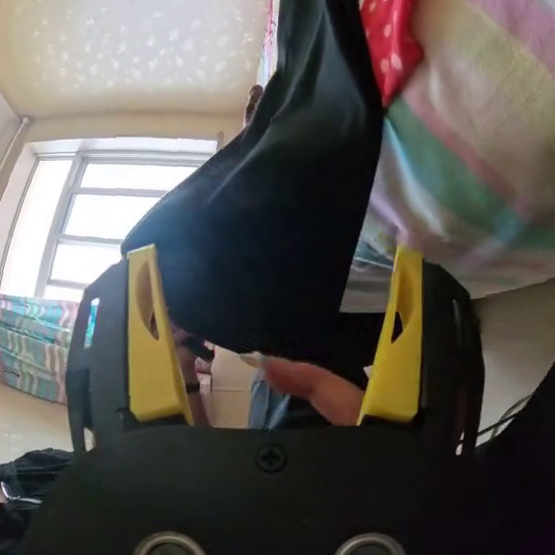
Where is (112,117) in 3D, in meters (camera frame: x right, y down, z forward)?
(-1.471, -1.378, 1.822)

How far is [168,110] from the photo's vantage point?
73.66 inches

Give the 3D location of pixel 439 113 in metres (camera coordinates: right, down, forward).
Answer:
(0.054, -0.052, 0.068)

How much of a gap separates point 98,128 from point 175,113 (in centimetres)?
71.9

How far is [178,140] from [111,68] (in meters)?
0.813

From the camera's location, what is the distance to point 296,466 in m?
0.046

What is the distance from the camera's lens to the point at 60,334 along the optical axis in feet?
4.446

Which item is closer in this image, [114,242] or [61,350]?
[61,350]

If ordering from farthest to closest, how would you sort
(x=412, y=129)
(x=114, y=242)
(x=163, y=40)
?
1. (x=114, y=242)
2. (x=163, y=40)
3. (x=412, y=129)

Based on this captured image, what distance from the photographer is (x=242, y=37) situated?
123.0 cm

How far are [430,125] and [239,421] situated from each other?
1789 millimetres

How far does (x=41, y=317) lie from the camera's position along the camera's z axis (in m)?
1.363

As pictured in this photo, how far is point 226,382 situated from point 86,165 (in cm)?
223.2

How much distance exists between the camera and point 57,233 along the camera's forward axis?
69.21 inches

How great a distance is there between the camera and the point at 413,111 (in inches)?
3.01

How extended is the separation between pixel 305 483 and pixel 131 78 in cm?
237.9

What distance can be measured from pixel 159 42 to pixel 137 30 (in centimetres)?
17.9

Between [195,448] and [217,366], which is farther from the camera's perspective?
[217,366]

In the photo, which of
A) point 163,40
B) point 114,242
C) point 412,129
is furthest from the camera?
point 114,242

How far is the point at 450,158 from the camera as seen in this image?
0.072m

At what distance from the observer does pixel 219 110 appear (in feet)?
6.239

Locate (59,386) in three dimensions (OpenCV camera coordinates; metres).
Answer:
(-1.401, 0.748, 1.327)

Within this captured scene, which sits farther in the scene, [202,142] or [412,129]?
[202,142]
